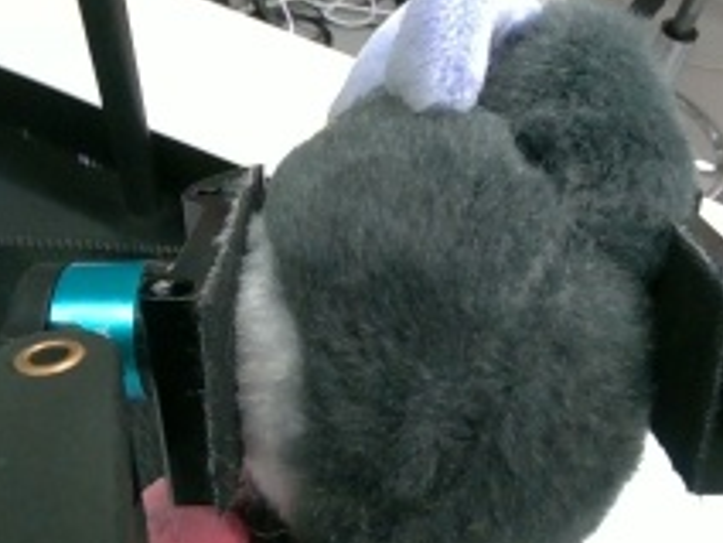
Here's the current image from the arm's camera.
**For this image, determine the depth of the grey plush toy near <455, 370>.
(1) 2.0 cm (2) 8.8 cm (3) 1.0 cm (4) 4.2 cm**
(2) 8.8 cm

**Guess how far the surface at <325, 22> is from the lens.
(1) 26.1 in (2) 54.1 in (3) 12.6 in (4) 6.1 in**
(2) 54.1 in

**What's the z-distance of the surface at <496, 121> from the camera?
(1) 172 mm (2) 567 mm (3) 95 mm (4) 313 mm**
(3) 95 mm

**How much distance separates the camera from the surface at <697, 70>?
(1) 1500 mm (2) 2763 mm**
(1) 1500 mm

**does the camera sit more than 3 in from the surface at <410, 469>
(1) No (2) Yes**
(2) Yes

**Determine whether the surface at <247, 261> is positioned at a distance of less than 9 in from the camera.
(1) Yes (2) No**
(1) Yes

